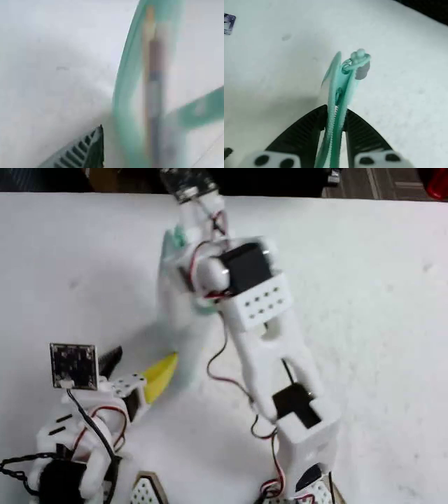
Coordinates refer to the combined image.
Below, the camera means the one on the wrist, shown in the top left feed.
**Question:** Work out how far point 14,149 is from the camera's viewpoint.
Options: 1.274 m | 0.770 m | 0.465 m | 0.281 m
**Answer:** 0.281 m

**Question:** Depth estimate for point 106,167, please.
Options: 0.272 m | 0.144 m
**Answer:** 0.272 m

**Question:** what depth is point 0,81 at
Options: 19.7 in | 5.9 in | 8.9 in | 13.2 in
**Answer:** 13.2 in

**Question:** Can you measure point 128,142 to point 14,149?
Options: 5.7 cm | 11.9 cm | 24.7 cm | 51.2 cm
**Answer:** 11.9 cm

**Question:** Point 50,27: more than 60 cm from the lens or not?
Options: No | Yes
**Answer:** No

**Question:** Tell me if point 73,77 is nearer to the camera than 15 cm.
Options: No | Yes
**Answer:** No

